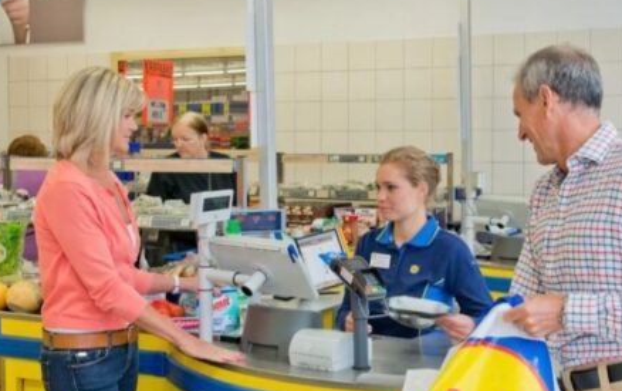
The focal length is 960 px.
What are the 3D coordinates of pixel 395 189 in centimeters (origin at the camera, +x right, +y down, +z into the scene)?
(31, -2, 355)

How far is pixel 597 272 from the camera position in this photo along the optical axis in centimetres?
221

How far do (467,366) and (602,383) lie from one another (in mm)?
329

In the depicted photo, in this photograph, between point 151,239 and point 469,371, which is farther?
point 151,239

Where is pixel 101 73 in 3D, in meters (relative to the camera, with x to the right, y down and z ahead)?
(-0.63, -0.37, 2.90)

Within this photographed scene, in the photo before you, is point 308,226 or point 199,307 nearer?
point 199,307

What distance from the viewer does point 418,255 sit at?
137 inches

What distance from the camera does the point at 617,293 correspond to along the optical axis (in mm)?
2154

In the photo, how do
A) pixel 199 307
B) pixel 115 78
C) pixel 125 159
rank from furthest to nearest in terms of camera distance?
pixel 125 159 → pixel 199 307 → pixel 115 78

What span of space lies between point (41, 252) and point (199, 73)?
6118mm

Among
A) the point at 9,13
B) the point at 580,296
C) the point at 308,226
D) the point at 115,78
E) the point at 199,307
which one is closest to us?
the point at 580,296

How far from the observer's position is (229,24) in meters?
8.79

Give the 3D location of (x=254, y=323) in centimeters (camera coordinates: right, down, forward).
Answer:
(-19, 43, 325)

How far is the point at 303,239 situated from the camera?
333 cm

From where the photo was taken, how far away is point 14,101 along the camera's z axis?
9650mm

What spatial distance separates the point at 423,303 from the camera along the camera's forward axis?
2626mm

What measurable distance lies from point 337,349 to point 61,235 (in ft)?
2.92

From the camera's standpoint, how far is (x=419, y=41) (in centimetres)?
805

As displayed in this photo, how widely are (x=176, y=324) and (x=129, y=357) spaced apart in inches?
14.6

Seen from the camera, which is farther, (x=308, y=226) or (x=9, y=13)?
(x=9, y=13)

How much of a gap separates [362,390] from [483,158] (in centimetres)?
530

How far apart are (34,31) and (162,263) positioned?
5189mm

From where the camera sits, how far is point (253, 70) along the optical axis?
4.28 meters
